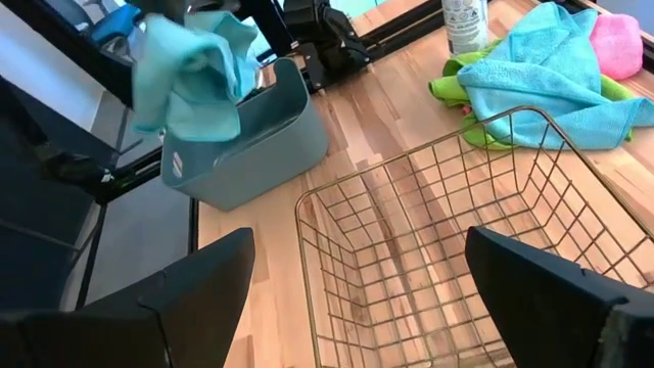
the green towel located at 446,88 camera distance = 0.49 m
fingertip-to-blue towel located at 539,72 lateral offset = right: 0.26 m
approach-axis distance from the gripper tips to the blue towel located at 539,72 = 0.36 m
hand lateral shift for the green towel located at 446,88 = right: 0.15 m
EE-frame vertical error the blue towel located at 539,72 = up: 0.04 m
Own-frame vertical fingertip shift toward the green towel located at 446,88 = up
